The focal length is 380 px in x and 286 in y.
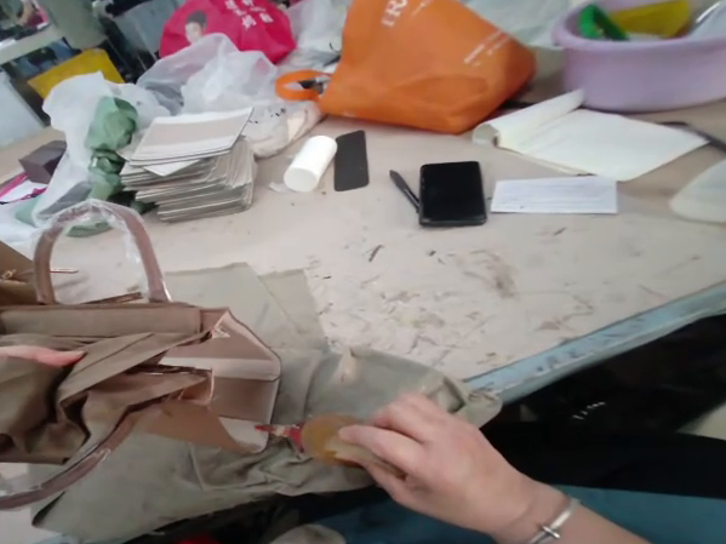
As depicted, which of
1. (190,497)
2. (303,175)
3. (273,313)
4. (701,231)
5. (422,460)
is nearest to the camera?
(422,460)

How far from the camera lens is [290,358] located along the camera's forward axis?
1.336 feet

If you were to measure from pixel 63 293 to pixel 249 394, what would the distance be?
0.471 metres

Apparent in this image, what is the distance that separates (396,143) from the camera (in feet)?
2.452

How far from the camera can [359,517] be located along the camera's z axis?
40.4cm

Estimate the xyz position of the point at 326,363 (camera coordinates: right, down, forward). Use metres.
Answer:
(-0.037, 0.131, 0.401)

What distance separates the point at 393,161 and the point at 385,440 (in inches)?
23.39

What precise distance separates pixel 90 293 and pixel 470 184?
62.4 centimetres

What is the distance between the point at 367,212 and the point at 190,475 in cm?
51.7

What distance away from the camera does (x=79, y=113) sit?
58.1cm

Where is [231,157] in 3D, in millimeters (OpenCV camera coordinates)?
(-240, -274, 704)

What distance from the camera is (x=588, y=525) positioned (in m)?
0.240

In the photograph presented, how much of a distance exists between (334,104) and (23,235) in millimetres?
726

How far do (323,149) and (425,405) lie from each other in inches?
23.74

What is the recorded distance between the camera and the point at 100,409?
167 millimetres

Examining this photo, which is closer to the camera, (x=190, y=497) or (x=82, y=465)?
(x=82, y=465)

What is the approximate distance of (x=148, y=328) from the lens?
0.231 m

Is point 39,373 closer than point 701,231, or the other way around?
point 39,373

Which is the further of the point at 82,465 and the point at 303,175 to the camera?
the point at 303,175

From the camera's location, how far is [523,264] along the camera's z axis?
1.648ft

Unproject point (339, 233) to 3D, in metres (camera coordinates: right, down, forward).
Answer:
(-0.039, -0.072, 0.587)

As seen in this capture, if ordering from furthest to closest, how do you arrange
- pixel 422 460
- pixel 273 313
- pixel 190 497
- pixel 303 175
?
pixel 303 175
pixel 273 313
pixel 190 497
pixel 422 460

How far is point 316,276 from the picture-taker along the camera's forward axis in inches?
20.59
